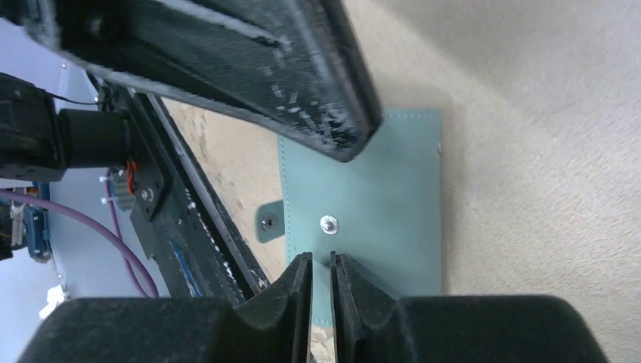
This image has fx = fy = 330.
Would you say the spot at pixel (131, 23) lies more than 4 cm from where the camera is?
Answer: yes
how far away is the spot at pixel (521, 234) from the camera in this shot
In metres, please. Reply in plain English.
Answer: The camera is separated from the spot at pixel (521, 234) by 0.137 m.
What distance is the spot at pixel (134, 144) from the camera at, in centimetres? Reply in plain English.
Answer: The camera sees the spot at pixel (134, 144) at a depth of 36.2 cm.
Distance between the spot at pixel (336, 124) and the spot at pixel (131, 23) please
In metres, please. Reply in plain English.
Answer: Between the spot at pixel (336, 124) and the spot at pixel (131, 23), the distance is 0.059 m.
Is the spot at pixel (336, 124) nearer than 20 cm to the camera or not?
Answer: yes
